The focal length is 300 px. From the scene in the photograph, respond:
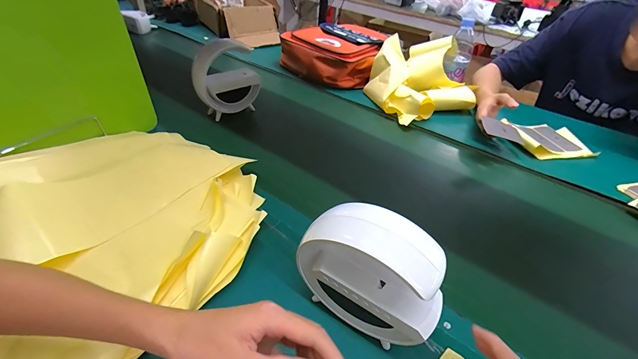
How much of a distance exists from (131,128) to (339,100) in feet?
1.68

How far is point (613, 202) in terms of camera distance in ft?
1.85

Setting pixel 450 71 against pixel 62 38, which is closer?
pixel 62 38

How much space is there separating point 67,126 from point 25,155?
70 millimetres

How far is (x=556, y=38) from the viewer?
848mm

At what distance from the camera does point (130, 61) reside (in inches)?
16.34

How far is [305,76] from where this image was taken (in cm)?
86.7

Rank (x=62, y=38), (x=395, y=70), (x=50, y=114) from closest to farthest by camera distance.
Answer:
(x=62, y=38) → (x=50, y=114) → (x=395, y=70)

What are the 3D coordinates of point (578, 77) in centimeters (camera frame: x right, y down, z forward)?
(71.9, -28.2, 86.2)

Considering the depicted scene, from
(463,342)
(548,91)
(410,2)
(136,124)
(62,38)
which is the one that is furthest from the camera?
(410,2)

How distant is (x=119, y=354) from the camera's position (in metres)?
0.30

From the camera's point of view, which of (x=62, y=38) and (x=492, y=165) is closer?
(x=62, y=38)

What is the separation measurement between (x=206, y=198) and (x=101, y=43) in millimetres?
230

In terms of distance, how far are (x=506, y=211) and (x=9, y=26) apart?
731 mm

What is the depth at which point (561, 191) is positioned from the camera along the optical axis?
0.59 m

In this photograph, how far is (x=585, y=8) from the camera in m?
0.80

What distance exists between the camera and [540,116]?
0.82 m

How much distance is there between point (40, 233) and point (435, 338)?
1.689 feet

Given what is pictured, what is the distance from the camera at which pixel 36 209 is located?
0.38m

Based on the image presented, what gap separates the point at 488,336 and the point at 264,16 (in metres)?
1.19

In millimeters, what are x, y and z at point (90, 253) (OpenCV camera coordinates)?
(-284, 91, 364)

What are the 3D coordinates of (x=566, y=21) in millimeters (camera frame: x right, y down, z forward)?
(656, -420, 823)
